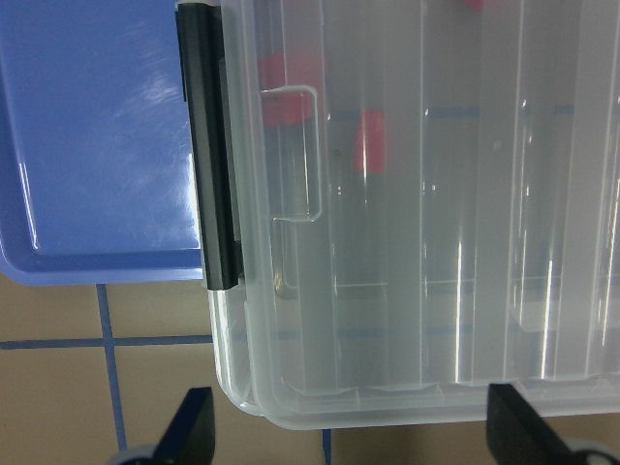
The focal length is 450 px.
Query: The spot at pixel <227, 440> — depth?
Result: 55.4 cm
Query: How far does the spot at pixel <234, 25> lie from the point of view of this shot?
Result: 26.4 cm
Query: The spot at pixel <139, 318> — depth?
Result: 50.8 cm
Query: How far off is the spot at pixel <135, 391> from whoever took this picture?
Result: 53.4 cm
